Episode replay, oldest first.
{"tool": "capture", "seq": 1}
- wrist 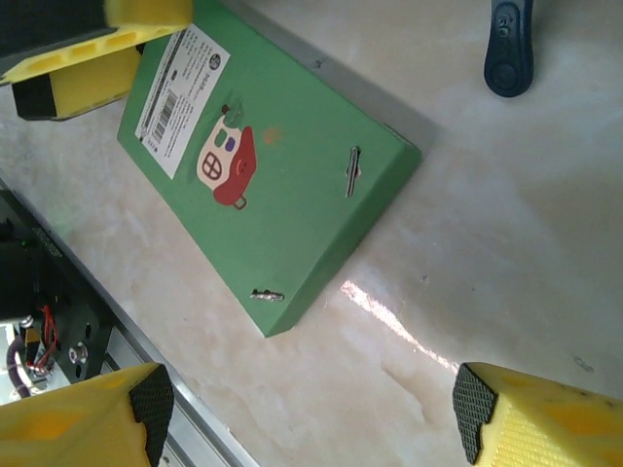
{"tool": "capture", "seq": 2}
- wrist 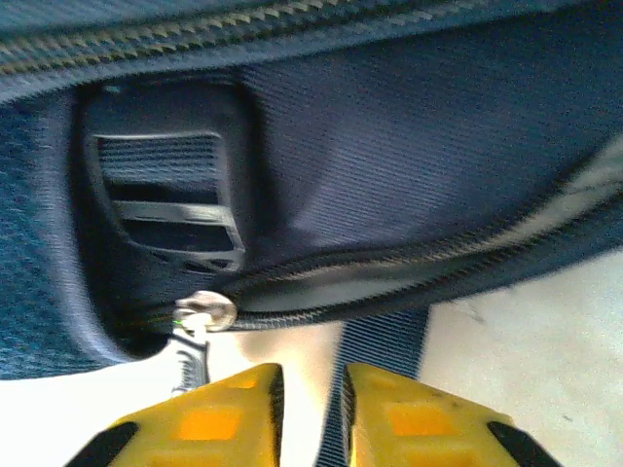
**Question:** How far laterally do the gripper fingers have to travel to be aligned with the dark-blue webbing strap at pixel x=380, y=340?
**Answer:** 2 cm right

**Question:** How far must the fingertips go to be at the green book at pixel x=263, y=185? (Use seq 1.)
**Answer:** 8 cm

